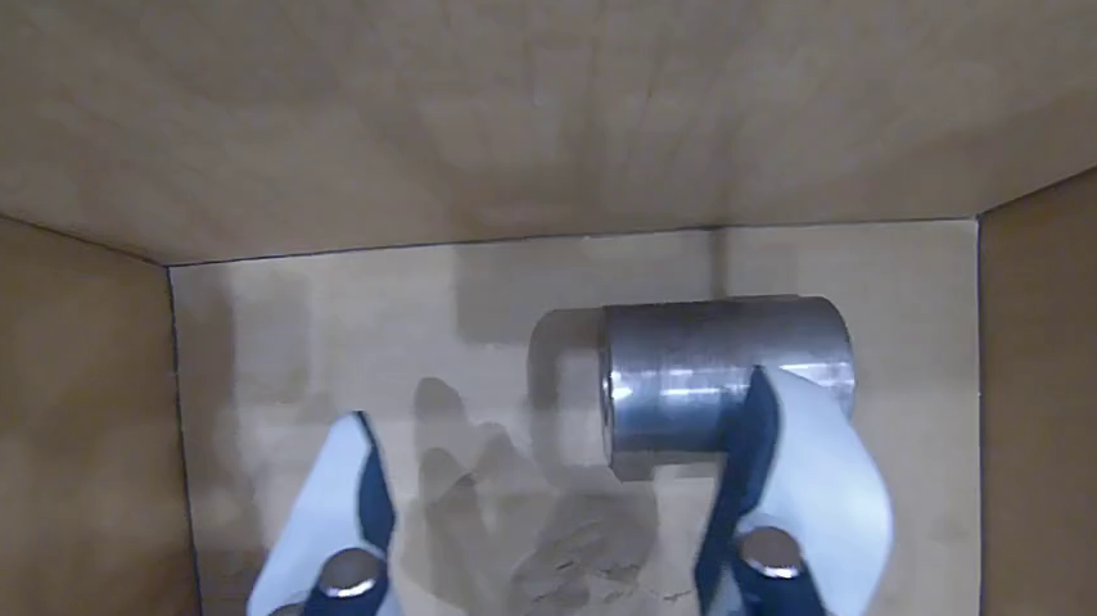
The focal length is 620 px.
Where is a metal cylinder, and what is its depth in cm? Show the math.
Location: (675, 368)
Edge pixels: (601, 385), (854, 370)
Span in pixels = √((854 - 601)² + (385 - 370)²) = 253 px
Physical span ≈ 5.4 cm
Distance from the camera = focal length · physical span / span in pixels = 620 · 5.4 / 253 = 13.2 cm
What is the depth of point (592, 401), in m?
0.166
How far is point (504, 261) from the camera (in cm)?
16.3
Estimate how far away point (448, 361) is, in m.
0.165
